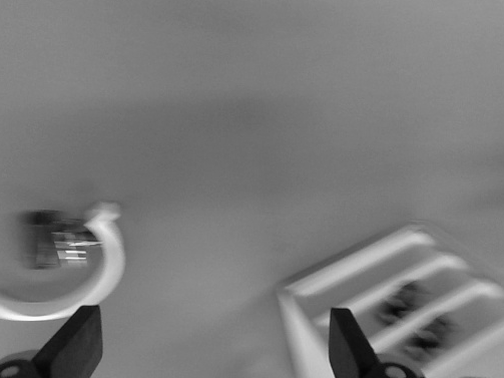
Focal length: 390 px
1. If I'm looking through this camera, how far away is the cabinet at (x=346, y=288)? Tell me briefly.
From the lens, the cabinet at (x=346, y=288) is about 651mm away.
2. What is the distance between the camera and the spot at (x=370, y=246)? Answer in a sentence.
Seen from the camera, the spot at (x=370, y=246) lies at a depth of 674mm.
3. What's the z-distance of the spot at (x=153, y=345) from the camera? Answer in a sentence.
Seen from the camera, the spot at (x=153, y=345) lies at a depth of 593mm.
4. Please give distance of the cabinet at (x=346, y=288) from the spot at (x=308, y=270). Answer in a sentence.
A string stretched from the cabinet at (x=346, y=288) to the spot at (x=308, y=270) would measure 70mm.
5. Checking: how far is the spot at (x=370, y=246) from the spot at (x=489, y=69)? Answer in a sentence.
The distance separating the spot at (x=370, y=246) and the spot at (x=489, y=69) is roughly 330mm.
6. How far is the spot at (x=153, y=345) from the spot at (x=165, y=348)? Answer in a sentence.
From the spot at (x=153, y=345) to the spot at (x=165, y=348) it is 23mm.
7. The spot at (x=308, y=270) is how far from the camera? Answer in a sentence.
Seen from the camera, the spot at (x=308, y=270) lies at a depth of 655mm.
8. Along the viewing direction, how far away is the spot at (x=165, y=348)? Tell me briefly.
The depth of the spot at (x=165, y=348) is 608mm.
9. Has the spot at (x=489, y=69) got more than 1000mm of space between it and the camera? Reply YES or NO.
NO
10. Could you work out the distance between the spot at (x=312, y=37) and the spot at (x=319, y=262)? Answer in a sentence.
Between the spot at (x=312, y=37) and the spot at (x=319, y=262), the distance is 370mm.
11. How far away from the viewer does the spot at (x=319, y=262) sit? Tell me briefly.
The spot at (x=319, y=262) appears at a camera distance of 659mm.
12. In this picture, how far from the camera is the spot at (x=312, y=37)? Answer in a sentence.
The distance between the camera and the spot at (x=312, y=37) comes out to 445mm.
